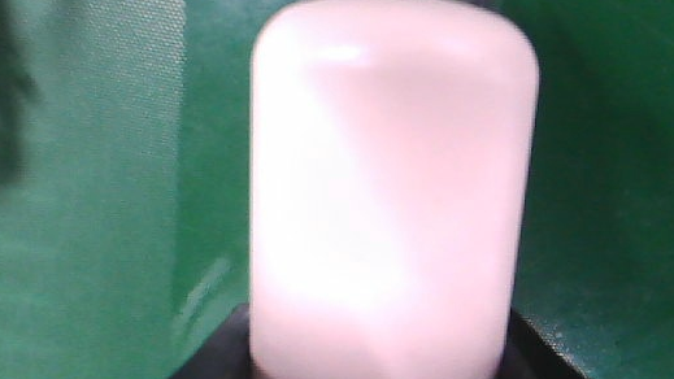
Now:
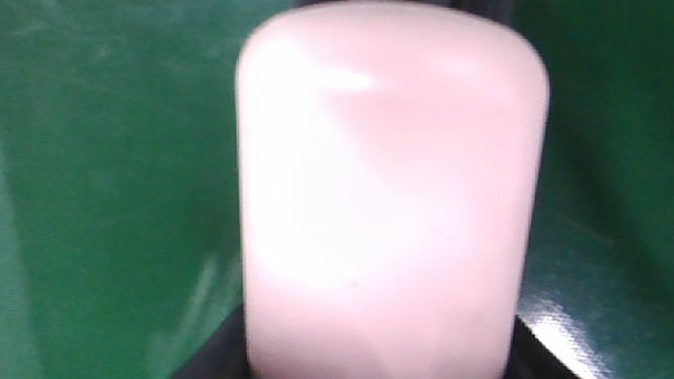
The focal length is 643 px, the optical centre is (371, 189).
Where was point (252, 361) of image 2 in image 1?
moved
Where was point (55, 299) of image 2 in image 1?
[202, 113]
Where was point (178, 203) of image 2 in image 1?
hidden
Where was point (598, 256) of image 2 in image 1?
out of view
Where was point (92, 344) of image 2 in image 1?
[227, 161]
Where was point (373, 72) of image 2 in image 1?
moved
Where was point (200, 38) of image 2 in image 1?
out of view
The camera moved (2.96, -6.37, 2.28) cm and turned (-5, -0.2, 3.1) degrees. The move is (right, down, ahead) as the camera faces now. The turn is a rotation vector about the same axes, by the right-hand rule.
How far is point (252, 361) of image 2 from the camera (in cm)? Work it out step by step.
Match in image 1: it moved, so can't triangulate
Depth ≈ 10.3 cm
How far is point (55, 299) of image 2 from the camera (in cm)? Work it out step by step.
Match in image 1: (202, 113)
Lens distortion: small
Corrected for the turn = (202, 113) rotated by (5, 0.2, -3.1) degrees = (197, 65)
Shift in y = 65 - 299 = -234 px
Pixels from centre = 65 - 189 = -124 px
Depth = (focal length · move down - pixels from centre · move ahead) / shift = (643 · (-6.37) - (-124) · 2.28) / (-234) = (-4095.91 - (-282.72)) / (-234) = -3813.19 / (-234) = 16.3 cm
